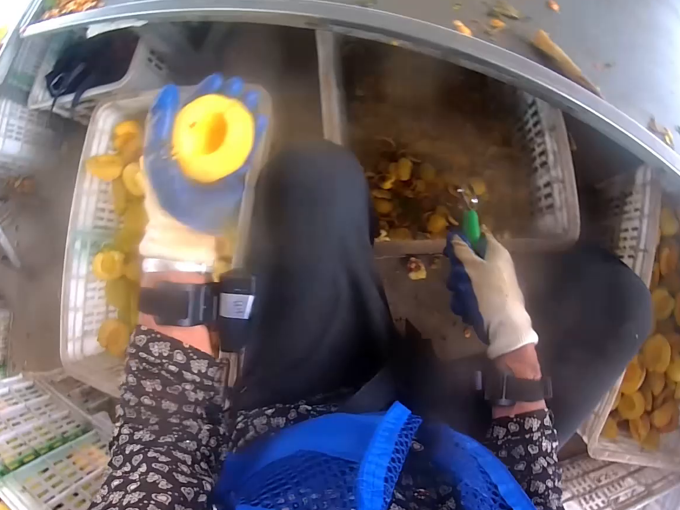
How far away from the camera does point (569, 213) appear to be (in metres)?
0.435

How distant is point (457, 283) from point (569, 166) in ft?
0.919

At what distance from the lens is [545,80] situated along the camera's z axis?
0.902 ft

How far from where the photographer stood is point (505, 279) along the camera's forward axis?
32.0 cm

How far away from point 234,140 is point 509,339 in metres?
0.295

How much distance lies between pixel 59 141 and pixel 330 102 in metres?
0.909

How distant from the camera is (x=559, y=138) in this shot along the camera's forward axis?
17.54 inches

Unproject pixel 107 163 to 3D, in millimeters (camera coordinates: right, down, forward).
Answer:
(-427, -185, 561)

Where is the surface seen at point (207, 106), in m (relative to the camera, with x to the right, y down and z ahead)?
(-0.105, -0.125, 0.267)

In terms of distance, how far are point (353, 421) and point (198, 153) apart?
243 mm

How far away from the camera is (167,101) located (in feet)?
0.844

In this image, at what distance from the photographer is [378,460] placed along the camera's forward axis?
19.3cm

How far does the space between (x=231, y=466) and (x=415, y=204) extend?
500 millimetres

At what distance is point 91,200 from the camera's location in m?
0.550

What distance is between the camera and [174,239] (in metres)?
0.263

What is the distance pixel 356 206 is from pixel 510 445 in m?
0.267

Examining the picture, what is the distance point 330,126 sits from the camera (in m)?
0.475

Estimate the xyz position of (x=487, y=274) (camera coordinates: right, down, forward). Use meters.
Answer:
(0.141, 0.016, 0.325)
